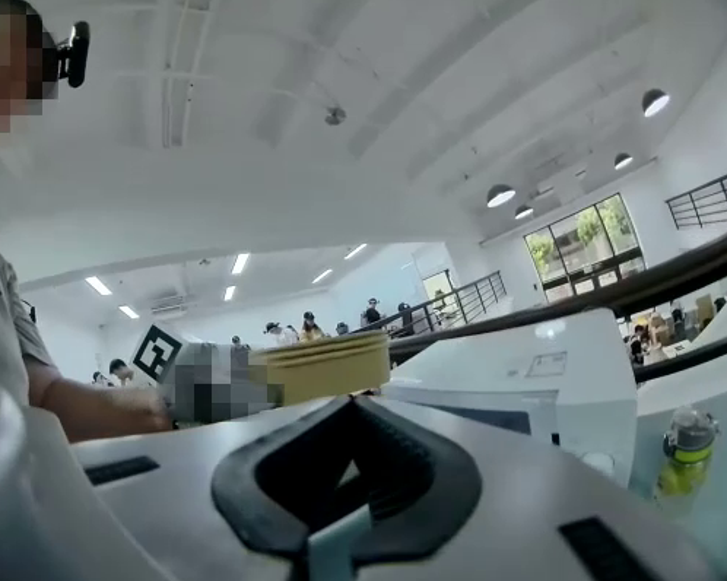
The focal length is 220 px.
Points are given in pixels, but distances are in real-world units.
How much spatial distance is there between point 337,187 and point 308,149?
682 mm

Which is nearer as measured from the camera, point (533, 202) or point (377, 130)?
point (377, 130)

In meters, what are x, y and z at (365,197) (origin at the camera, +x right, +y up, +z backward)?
(0.042, 1.458, -3.314)

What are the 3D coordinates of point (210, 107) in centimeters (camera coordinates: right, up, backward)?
(-152.0, 186.0, -154.7)

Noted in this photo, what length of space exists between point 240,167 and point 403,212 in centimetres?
277.8

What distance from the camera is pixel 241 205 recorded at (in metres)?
2.012

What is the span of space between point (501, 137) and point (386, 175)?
248.0 centimetres

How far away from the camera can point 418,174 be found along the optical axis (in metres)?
4.036

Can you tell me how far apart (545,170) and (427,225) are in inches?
154.28

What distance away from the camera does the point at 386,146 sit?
3.228 m

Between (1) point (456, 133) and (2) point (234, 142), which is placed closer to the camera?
(2) point (234, 142)

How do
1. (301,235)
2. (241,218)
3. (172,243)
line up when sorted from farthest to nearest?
(301,235) → (241,218) → (172,243)

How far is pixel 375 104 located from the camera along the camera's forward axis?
7.832ft

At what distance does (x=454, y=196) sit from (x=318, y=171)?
3827 millimetres

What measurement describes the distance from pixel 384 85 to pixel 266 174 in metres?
1.840

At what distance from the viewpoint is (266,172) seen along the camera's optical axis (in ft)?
7.473

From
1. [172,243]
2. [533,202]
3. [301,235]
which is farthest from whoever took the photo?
[533,202]

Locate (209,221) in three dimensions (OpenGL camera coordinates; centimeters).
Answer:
(-144.9, 65.6, -176.3)

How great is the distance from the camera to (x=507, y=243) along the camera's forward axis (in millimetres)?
6250

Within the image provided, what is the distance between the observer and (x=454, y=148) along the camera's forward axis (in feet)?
11.674

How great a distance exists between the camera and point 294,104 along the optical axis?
6.457ft

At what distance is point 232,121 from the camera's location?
6.004 feet

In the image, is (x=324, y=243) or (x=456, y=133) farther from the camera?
(x=456, y=133)
